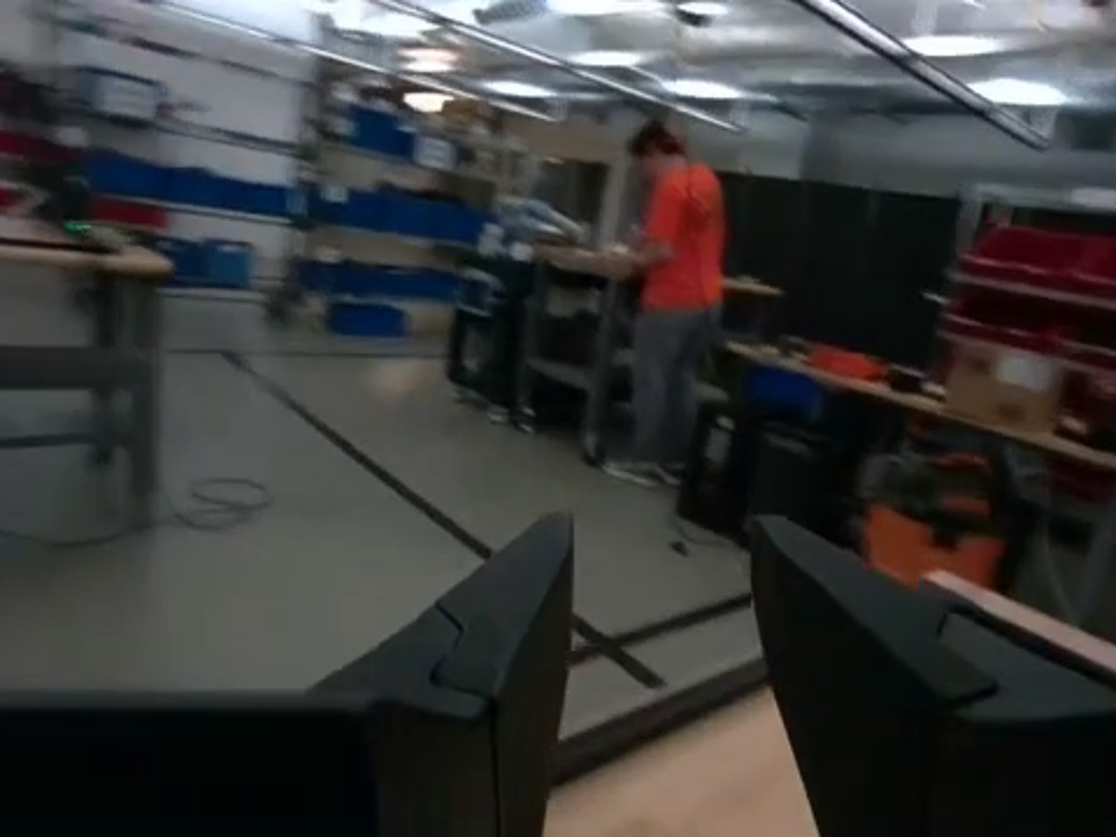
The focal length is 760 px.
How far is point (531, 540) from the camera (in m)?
0.095
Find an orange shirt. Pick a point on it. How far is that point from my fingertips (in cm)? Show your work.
Where the fingertips would meet: at (676, 556), depth ≈ 11.0 cm
Orange shirt: at (687, 217), depth ≈ 338.1 cm
Forward = object depth − fingertip depth = 338.1 − 11.0 = 327.1 cm
Right of the fingertips ≈ 34.9 cm
Down from the fingertips ≈ -95.2 cm
Straight-line distance = √(forward² + right² + down²) = √(327.1² + 34.9² + (-95.2)²) = 342.5 cm
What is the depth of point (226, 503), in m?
2.711
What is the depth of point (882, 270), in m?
4.490
